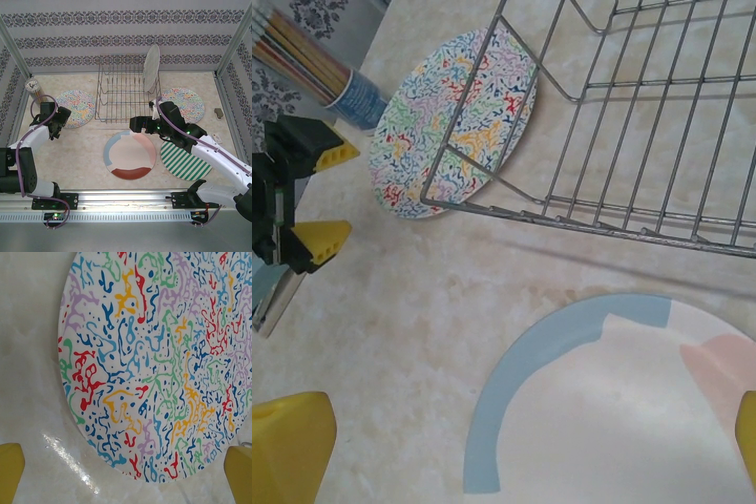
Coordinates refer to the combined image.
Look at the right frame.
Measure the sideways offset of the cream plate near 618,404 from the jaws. 59 mm to the right.
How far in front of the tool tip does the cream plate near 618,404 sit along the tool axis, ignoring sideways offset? 147 mm more.
